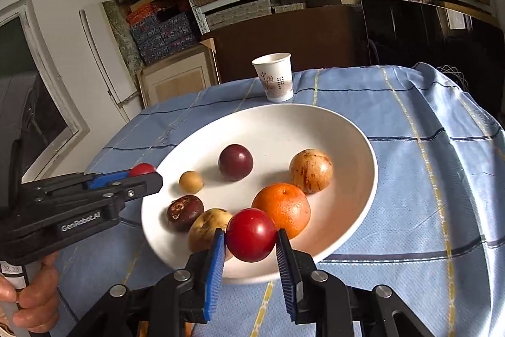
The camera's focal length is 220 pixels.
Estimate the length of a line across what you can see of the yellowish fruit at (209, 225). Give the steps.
True size ≈ 4.4 cm
Edges: (189, 248), (224, 209)
Apparent size = √((224 − 189)² + (248 − 209)²) = 52 px
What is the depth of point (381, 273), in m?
0.139
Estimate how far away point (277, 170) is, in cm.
25.0
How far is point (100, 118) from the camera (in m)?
1.159
